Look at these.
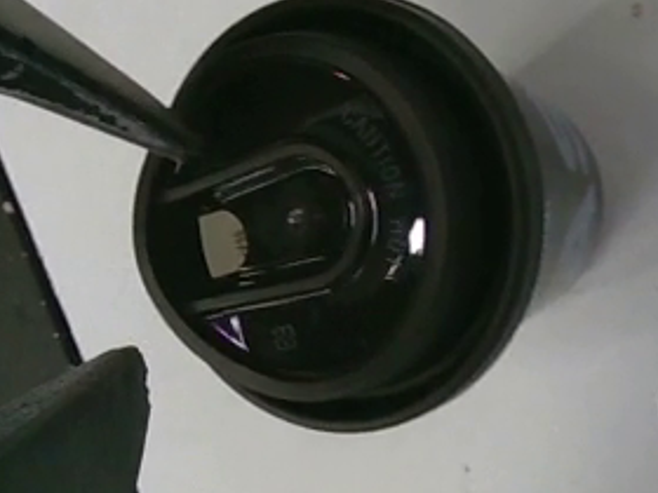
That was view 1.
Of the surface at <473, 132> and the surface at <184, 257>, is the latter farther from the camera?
yes
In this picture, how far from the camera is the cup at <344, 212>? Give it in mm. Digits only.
175
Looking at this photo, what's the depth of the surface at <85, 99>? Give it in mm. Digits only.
155
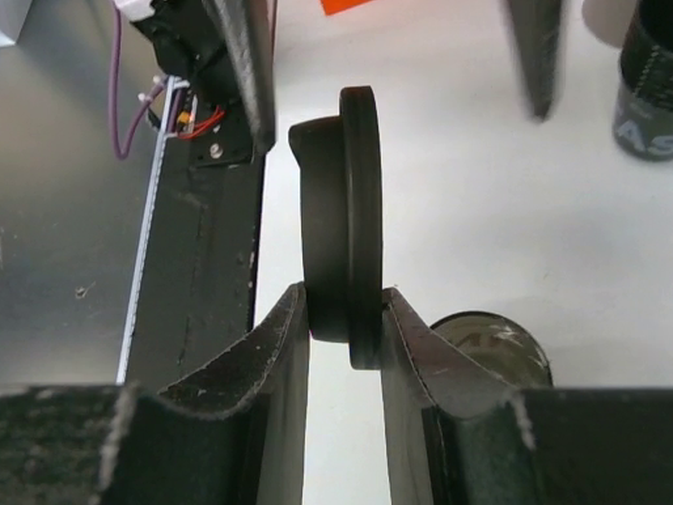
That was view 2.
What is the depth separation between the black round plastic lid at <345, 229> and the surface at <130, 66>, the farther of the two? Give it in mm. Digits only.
510
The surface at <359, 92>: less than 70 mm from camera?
no
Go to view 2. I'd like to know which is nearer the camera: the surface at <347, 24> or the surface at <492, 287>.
surface at <492, 287>
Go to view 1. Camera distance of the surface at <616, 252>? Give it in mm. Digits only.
255
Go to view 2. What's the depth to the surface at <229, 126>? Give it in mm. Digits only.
553
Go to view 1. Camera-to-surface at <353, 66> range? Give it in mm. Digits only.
168
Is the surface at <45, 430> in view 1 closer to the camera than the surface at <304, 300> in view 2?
yes
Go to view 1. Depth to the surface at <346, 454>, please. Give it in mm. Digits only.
308
